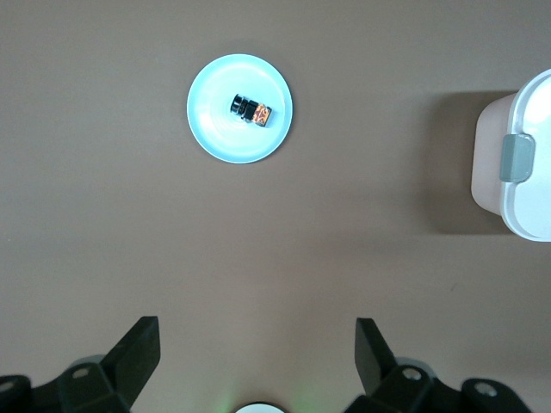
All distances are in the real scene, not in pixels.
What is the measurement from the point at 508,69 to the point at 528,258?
0.351m

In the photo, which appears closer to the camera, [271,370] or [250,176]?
[250,176]

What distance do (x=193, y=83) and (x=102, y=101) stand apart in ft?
0.581

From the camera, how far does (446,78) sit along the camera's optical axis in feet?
1.899

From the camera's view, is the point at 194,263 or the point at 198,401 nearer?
the point at 194,263

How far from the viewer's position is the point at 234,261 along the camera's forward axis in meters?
0.652

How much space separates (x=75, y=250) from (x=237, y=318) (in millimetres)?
350

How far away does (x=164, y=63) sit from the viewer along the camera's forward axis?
589mm

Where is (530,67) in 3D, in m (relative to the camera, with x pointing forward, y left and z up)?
(0.571, -0.435, 0.246)

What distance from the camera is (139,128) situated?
2.005 feet

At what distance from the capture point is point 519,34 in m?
0.562

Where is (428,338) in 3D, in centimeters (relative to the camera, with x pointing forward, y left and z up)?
(67.0, -30.3, -26.0)

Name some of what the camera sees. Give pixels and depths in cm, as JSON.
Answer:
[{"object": "white lidded box", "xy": [516, 164], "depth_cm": 44.9}, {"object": "light blue plate", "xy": [215, 129], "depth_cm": 60.1}, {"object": "orange switch", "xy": [251, 108], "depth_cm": 57.0}]

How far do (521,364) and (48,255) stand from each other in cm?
98.0

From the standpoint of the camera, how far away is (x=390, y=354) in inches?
4.68

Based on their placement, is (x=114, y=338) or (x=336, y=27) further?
(x=114, y=338)

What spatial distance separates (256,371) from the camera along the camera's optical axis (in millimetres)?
695

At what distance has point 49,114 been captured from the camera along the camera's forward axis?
2.005 ft
